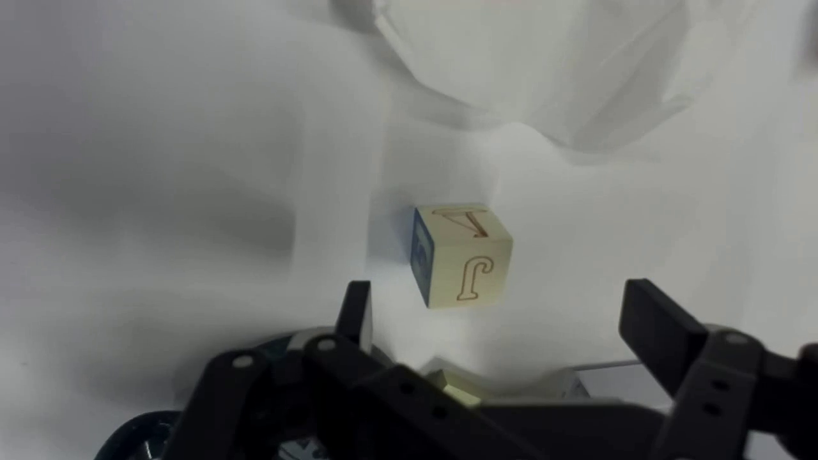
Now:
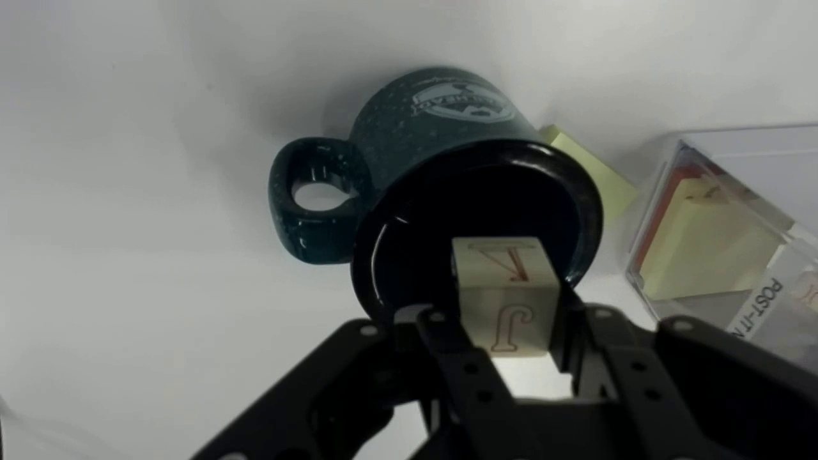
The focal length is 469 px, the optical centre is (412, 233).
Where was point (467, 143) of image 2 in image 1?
out of view
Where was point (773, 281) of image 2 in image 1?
out of view
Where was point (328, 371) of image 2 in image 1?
on the gripper
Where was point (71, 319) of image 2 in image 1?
out of view
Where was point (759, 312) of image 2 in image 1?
out of view
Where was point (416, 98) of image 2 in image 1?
hidden
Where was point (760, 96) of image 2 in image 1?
hidden
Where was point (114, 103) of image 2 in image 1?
out of view
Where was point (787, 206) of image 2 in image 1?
out of view
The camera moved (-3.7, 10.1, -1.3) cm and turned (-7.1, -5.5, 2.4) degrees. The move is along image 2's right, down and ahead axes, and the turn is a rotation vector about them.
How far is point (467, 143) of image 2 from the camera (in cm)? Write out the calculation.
In image 1: out of view, so can't triangulate
Estimated depth ~ 15.7 cm
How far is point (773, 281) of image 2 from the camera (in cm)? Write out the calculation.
In image 1: out of view, so can't triangulate
Estimated depth ~ 21.8 cm
